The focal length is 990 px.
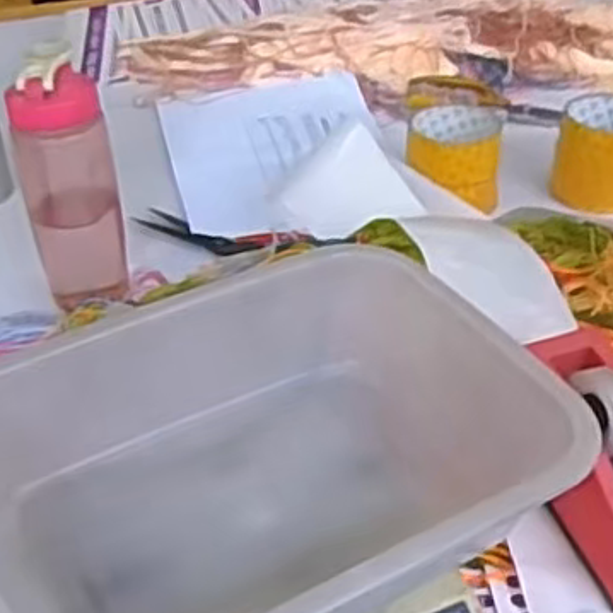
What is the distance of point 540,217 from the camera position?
2.420 ft

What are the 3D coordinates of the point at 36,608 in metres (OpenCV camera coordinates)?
(-0.121, 0.135, 0.435)

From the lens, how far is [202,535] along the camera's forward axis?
48.8 cm

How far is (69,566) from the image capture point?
1.510 ft

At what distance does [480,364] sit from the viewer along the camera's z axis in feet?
1.68

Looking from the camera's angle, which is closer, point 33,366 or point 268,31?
point 33,366

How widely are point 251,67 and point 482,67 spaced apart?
25.5 cm

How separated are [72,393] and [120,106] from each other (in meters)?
0.64

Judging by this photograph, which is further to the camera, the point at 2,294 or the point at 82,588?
the point at 2,294

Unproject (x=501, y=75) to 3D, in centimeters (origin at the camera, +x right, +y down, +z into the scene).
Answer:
(21.5, -25.3, 111.7)

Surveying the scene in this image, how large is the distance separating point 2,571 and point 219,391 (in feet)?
0.50

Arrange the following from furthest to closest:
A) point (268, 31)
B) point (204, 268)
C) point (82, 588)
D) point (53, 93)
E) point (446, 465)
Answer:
point (268, 31) → point (204, 268) → point (53, 93) → point (446, 465) → point (82, 588)

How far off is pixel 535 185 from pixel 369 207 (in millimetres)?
213

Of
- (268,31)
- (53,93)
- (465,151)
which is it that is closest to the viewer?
(53,93)

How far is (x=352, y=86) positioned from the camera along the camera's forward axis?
3.564ft

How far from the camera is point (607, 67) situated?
110.5cm

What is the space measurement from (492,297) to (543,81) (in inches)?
20.20

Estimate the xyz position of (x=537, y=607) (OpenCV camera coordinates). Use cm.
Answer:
(12.6, 16.3, 53.0)

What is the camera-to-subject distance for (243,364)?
0.55 m

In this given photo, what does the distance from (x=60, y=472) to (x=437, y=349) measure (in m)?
0.21

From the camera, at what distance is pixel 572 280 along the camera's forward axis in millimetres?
676

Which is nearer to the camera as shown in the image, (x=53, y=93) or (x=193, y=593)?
(x=193, y=593)

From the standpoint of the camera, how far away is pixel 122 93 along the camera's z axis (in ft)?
3.60
